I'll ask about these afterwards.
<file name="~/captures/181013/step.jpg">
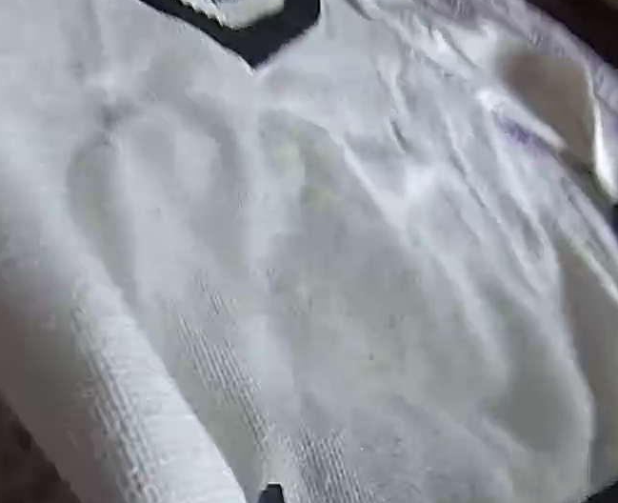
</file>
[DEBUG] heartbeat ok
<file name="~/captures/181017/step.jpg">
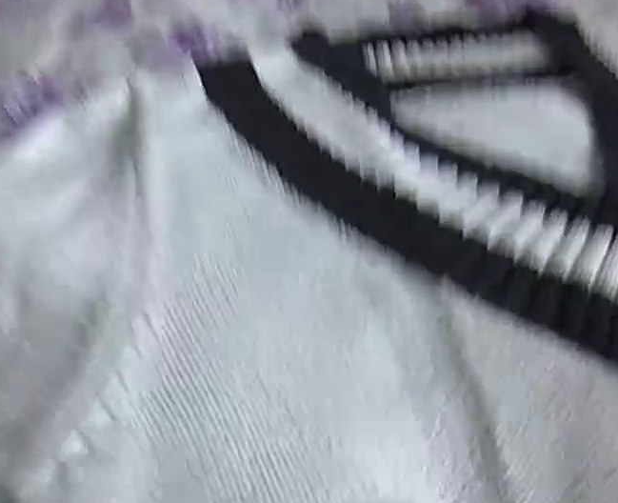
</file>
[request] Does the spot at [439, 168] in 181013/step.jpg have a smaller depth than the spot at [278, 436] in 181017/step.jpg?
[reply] No
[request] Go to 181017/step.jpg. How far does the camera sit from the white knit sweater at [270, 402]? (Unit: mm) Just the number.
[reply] 125
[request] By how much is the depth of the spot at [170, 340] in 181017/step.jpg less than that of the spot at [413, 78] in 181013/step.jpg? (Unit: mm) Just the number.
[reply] 214
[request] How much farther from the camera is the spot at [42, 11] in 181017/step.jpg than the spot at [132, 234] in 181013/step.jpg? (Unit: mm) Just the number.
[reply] 131
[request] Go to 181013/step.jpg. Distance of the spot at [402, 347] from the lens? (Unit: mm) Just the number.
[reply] 190
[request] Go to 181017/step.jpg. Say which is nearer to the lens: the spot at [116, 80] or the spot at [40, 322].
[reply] spot at [40, 322]
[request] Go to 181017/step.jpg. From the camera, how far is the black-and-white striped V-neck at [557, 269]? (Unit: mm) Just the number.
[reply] 153
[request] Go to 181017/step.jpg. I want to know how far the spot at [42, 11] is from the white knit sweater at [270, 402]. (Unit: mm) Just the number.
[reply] 289
